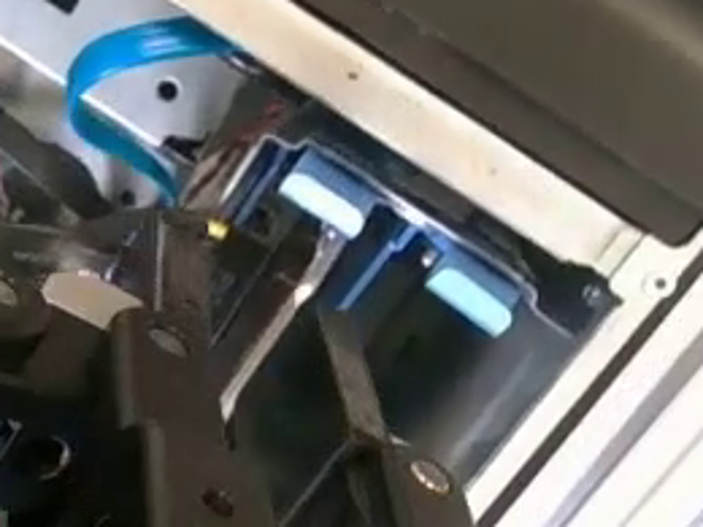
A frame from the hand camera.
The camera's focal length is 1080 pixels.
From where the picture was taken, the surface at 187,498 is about 3.6 inches away.
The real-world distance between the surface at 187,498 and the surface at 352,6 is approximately 4.2 inches.
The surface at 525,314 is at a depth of 8.0 inches.
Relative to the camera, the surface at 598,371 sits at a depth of 7.5 inches.
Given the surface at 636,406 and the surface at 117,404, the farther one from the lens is the surface at 636,406.
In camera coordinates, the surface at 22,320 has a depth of 4.5 inches.
